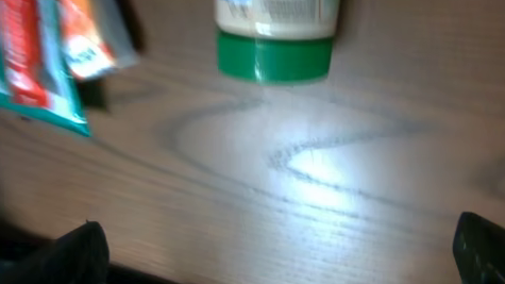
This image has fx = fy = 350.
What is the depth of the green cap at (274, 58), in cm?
19.2
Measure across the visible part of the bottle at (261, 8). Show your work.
True size ≈ 6.3 cm
Endpoints: (216, 8), (338, 8)
Size in the image = 338 - 216 = 122 px
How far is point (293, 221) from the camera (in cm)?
27.9
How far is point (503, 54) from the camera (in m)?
0.199
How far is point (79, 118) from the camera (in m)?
0.267
